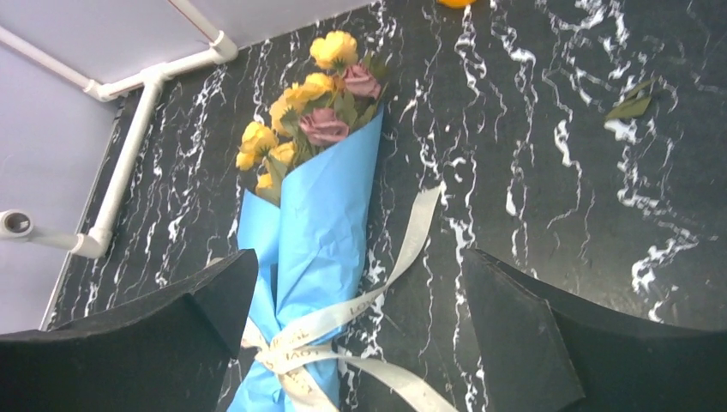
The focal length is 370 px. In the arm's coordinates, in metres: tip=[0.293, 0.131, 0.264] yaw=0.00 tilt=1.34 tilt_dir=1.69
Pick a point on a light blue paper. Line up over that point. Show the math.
Light blue paper: pixel (306, 236)
Where the gripper would land: (467, 328)
Offset right in the image ≈ -0.128 m
Offset up in the image ≈ 0.084 m
Image right, in the arm's axes = (cos(yaw), sin(yaw)) = (cos(0.00), sin(0.00)) = (1.000, 0.000)
Image up, in the arm's axes = (-sin(yaw), cos(yaw)) = (0.000, 1.000)
Move = offset right × image right + offset up × image up = -0.128 × (1.000, 0.000) + 0.084 × (0.000, 1.000) = (-0.128, 0.084) m
Goal = tip + move = (0.293, 0.131) + (-0.128, 0.084) = (0.165, 0.215) m
Length of the move = √((-0.128)² + 0.084²) = 0.153 m
Already lined up (within 0.02 m)? 0.153 ≥ 0.02, so no
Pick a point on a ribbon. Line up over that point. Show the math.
Ribbon: pixel (289, 354)
Where the gripper would land: (467, 328)
Offset right in the image ≈ -0.153 m
Offset up in the image ≈ -0.022 m
Image right, in the arm's axes = (cos(yaw), sin(yaw)) = (cos(0.00), sin(0.00)) = (1.000, 0.000)
Image up, in the arm's axes = (-sin(yaw), cos(yaw)) = (0.000, 1.000)
Move = offset right × image right + offset up × image up = -0.153 × (1.000, 0.000) + (-0.022) × (0.000, 1.000) = (-0.153, -0.022) m
Goal = tip + move = (0.293, 0.131) + (-0.153, -0.022) = (0.140, 0.109) m
Length of the move = √((-0.153)² + (-0.022)²) = 0.155 m
Already lined up (within 0.02 m)? 0.155 ≥ 0.02, so no
